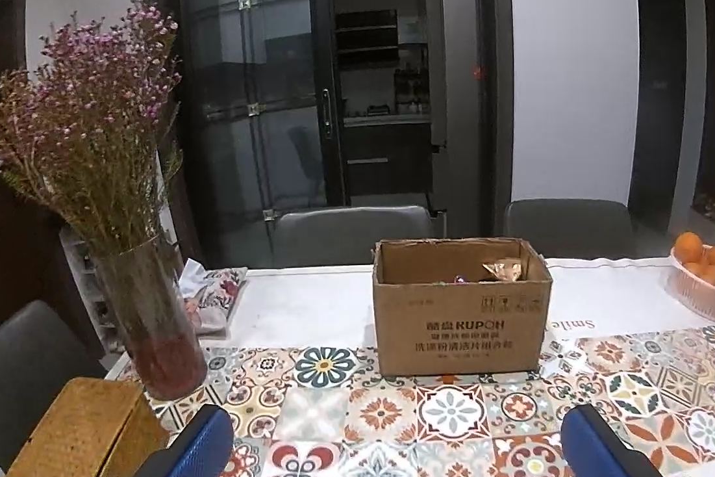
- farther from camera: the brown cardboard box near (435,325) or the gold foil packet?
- The gold foil packet
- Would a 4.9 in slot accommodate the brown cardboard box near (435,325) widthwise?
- Nope
